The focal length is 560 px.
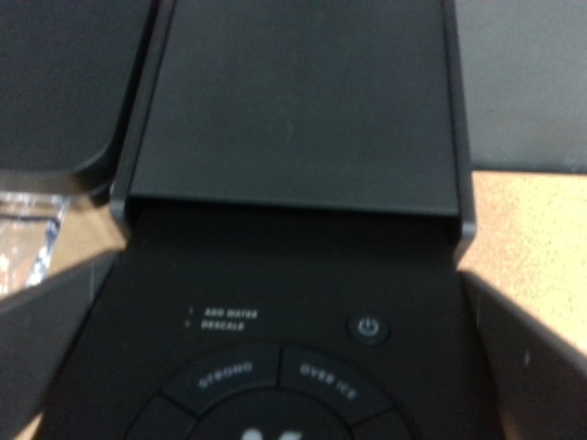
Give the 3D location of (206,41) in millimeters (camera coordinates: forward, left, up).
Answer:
(202, 34, 64)

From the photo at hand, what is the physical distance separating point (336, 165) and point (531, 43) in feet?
1.205

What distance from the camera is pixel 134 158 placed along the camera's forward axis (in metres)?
0.177

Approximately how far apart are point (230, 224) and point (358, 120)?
0.056 m

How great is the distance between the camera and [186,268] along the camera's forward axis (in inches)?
6.16

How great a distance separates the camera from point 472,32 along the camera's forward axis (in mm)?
463

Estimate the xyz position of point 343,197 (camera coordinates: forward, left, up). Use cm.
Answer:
(17.1, -1.3, 0.7)

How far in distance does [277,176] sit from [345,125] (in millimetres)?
30

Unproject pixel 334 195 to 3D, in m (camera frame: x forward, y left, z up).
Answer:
(0.171, -0.010, 0.007)

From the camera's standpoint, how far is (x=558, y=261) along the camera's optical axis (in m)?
0.494

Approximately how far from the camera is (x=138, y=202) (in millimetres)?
173

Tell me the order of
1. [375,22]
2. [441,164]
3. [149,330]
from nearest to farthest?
1. [149,330]
2. [441,164]
3. [375,22]

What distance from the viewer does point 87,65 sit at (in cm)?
19.5

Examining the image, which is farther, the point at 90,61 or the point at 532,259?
the point at 532,259

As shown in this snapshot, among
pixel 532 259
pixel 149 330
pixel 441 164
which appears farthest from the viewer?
pixel 532 259

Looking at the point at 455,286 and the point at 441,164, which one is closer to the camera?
the point at 455,286

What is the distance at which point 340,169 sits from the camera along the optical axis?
17.6 centimetres

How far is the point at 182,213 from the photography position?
168 mm

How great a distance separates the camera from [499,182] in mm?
531

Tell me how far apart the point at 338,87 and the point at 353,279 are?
7.2 cm

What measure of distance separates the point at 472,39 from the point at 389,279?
1.224ft

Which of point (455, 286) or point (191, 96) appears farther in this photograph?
point (191, 96)

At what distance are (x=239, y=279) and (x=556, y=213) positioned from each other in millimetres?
439
